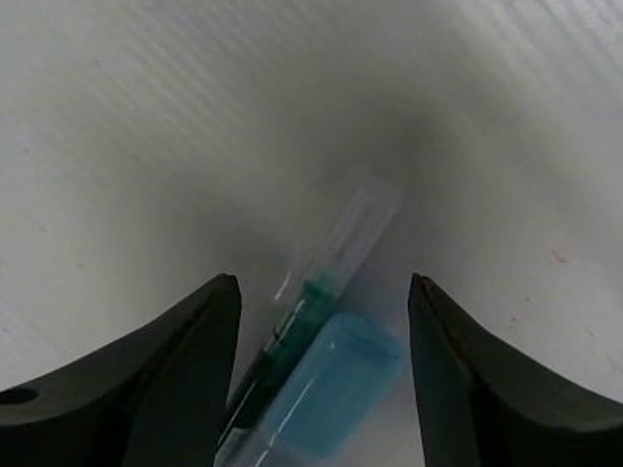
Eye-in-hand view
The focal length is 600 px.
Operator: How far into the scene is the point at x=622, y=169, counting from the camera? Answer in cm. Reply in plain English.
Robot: Relative to the camera, the point at x=622, y=169 sits at a depth of 14.1 cm.
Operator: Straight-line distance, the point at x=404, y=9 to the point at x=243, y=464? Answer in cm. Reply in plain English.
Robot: The distance separating the point at x=404, y=9 and the point at x=243, y=464 is roughly 13.3 cm.
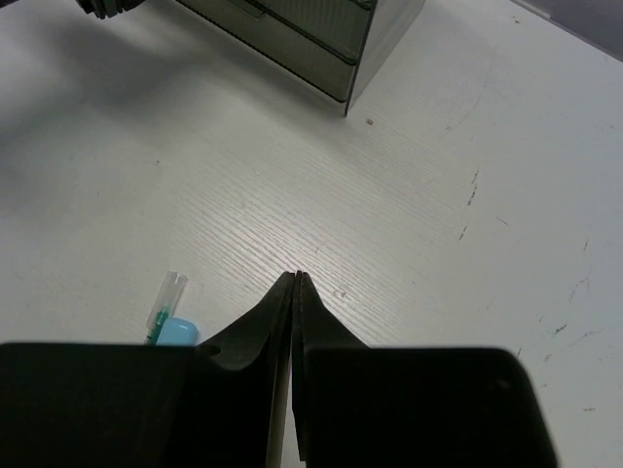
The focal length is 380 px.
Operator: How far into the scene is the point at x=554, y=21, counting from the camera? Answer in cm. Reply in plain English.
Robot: Relative to the camera, the point at x=554, y=21 sits at a depth of 40.0 cm.
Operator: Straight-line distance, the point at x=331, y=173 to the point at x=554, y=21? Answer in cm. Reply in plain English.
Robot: The distance separating the point at x=331, y=173 and the point at x=554, y=21 is roughly 30.5 cm.
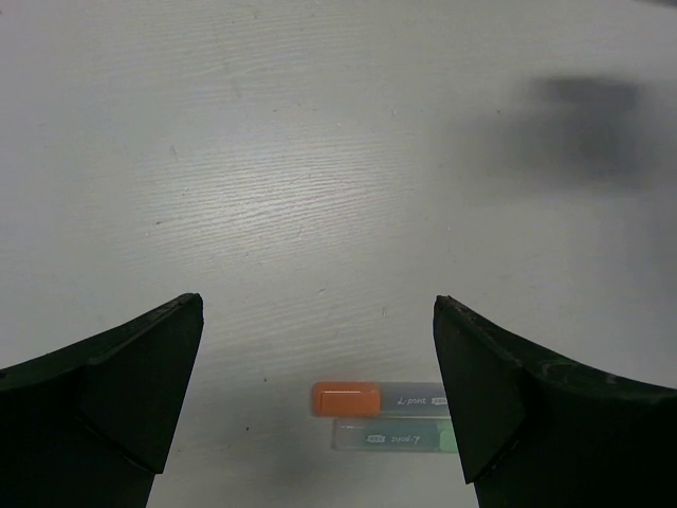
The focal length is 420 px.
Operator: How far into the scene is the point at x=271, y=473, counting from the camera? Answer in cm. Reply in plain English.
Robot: Relative to the camera, the point at x=271, y=473 sits at a depth of 28.7 cm.
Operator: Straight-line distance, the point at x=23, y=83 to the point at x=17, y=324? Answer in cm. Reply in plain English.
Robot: The distance separating the point at x=23, y=83 and the point at x=17, y=324 is roughly 16.3 cm.
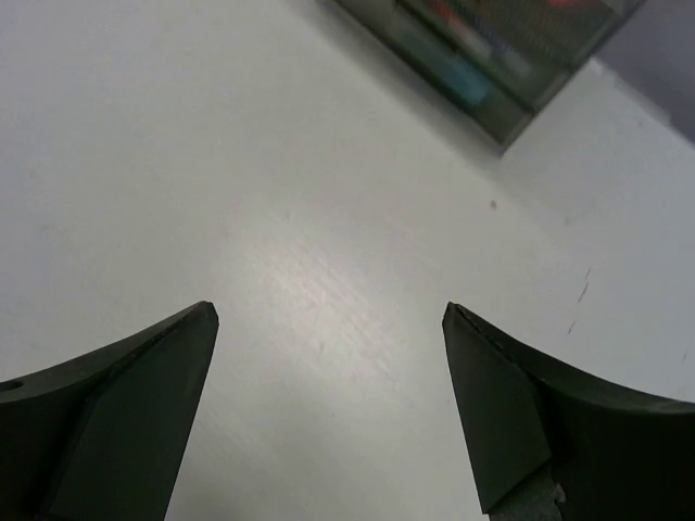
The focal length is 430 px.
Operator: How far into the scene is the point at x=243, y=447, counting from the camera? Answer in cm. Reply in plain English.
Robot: Relative to the camera, the point at x=243, y=447 sits at a depth of 30.2 cm.
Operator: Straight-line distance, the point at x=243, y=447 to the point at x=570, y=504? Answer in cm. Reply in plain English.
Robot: The distance separating the point at x=243, y=447 and the point at x=570, y=504 is roughly 27.1 cm.
